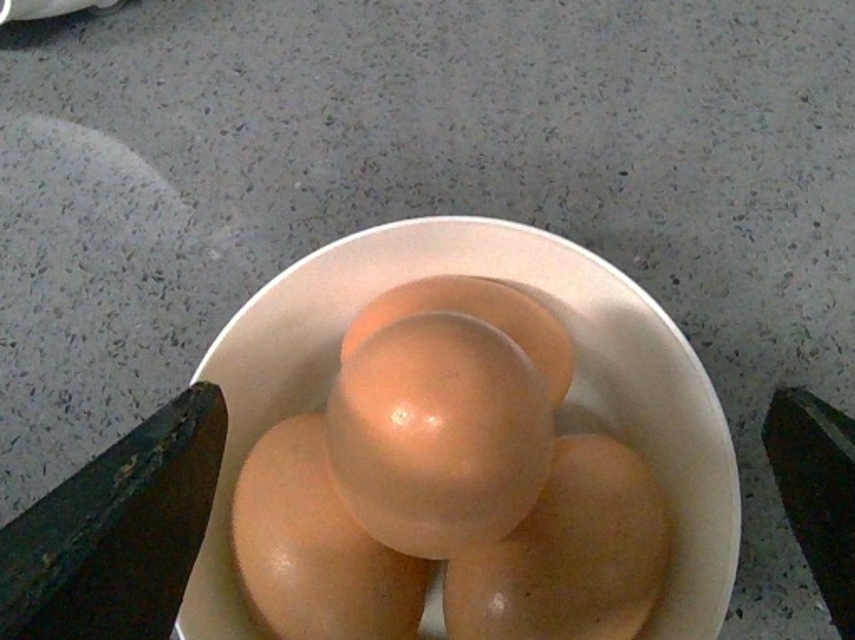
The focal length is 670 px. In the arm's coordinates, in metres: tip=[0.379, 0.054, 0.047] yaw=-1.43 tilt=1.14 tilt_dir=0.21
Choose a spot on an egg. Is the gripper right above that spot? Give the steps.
Egg: pixel (324, 588)
Spot straight below the gripper: (483, 422)
Error right in the image ≈ -0.035 m
Error up in the image ≈ -0.018 m
Image right, in the arm's axes = (cos(yaw), sin(yaw)) = (cos(-1.43), sin(-1.43)) = (0.140, -0.990)
Image up, in the arm's axes = (-sin(yaw), cos(yaw)) = (0.990, 0.140)
Move = error right × image right + error up × image up = -0.035 × (0.140, -0.990) + (-0.018) × (0.990, 0.140) = (-0.023, 0.032) m
Target = tip + move = (0.379, 0.054) + (-0.023, 0.032) = (0.356, 0.086) m
Length of the move = √((-0.023)² + 0.032²) = 0.039 m
Lined up (within 0.02 m)? 0.039 ≥ 0.02, so no
